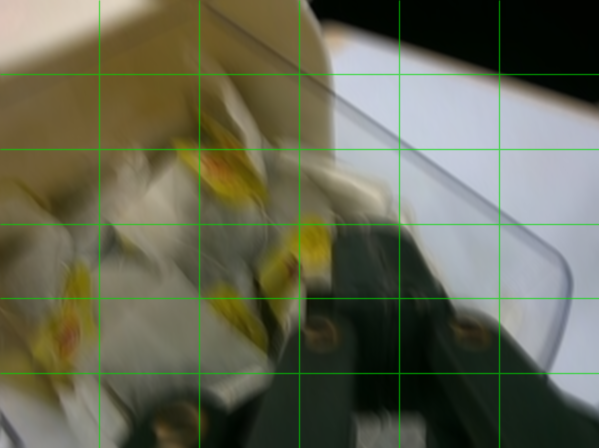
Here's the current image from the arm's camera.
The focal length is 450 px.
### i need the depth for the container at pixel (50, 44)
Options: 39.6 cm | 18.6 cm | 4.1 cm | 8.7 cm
8.7 cm

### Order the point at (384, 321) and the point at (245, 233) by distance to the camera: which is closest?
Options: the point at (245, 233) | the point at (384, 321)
the point at (384, 321)

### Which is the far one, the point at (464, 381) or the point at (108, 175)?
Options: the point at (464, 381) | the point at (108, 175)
the point at (108, 175)

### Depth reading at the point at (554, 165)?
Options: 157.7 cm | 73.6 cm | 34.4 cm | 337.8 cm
34.4 cm

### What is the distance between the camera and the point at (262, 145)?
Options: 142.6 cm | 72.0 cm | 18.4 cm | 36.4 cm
18.4 cm

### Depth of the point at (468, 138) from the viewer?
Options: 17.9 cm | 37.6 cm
37.6 cm

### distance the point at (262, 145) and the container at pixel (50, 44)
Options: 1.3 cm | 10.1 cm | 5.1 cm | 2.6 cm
10.1 cm

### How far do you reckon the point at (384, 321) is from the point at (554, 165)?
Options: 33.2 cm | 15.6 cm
33.2 cm

